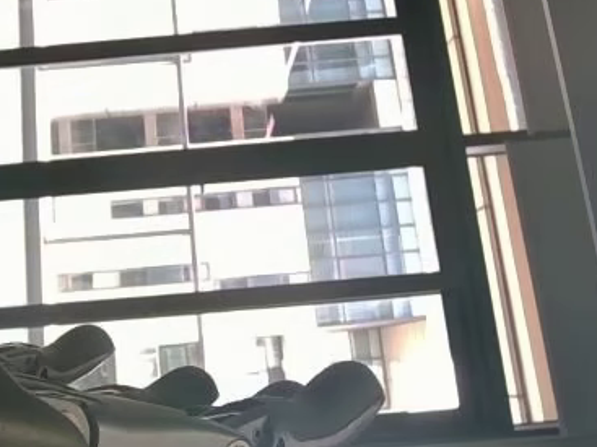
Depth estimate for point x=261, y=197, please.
Roughly 2.624 m from the viewpoint.
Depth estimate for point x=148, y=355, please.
Roughly 2.452 m from the viewpoint.
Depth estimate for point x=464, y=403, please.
Roughly 2.484 m from the viewpoint.
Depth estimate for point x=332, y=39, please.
Roughly 2.820 m from the viewpoint.
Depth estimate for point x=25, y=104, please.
Roughly 2.632 m from the viewpoint.
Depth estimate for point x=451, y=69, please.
Roughly 2.847 m from the viewpoint.
